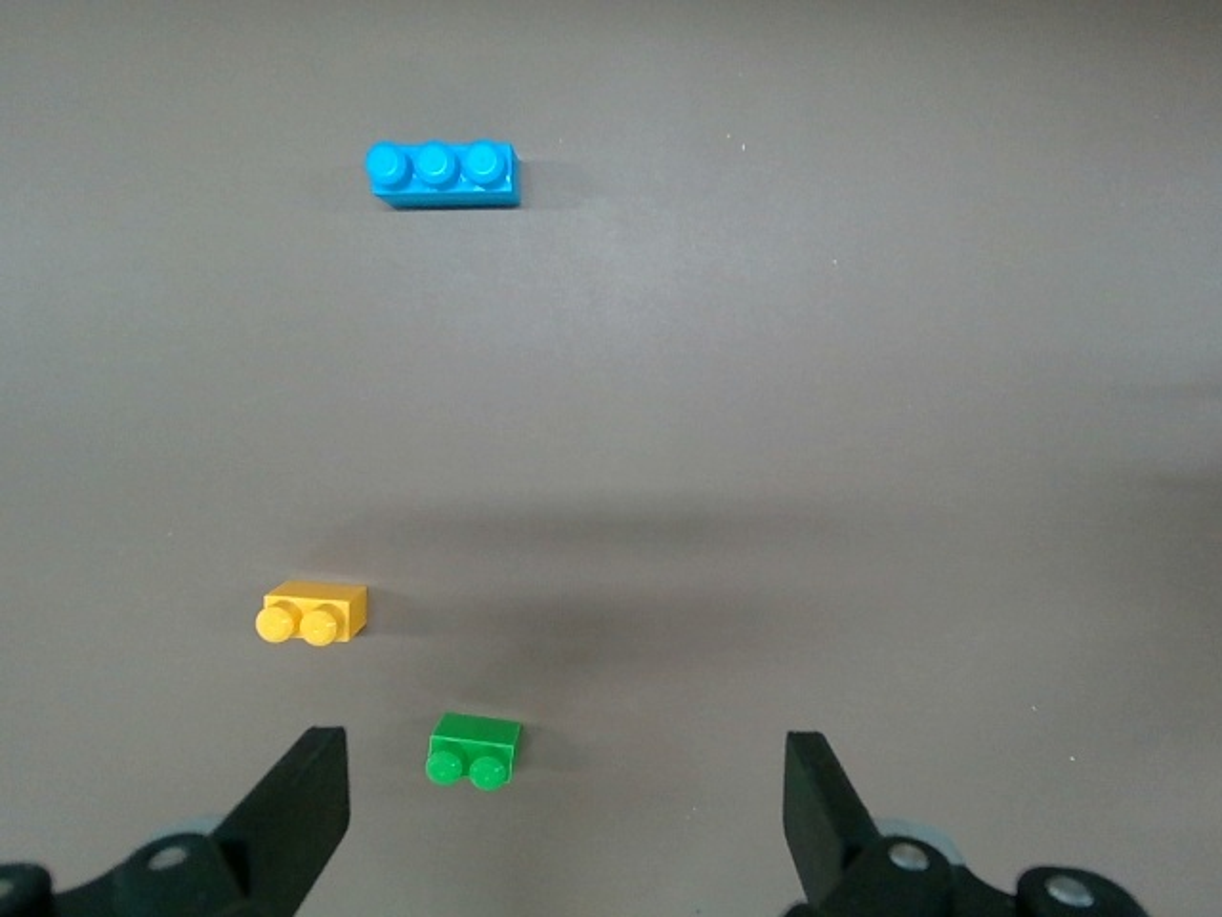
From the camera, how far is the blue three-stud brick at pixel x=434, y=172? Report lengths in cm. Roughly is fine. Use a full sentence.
Along the camera's viewing axis, the blue three-stud brick at pixel x=434, y=172 is 48 cm out.
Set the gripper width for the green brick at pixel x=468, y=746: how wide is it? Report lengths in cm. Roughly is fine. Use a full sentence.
The green brick at pixel x=468, y=746 is approximately 6 cm in width.
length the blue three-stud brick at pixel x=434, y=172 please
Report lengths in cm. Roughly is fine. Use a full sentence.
The maximum extent of the blue three-stud brick at pixel x=434, y=172 is roughly 10 cm.
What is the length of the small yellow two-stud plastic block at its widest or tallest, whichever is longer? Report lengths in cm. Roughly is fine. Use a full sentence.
The estimate for the length of the small yellow two-stud plastic block is 7 cm.
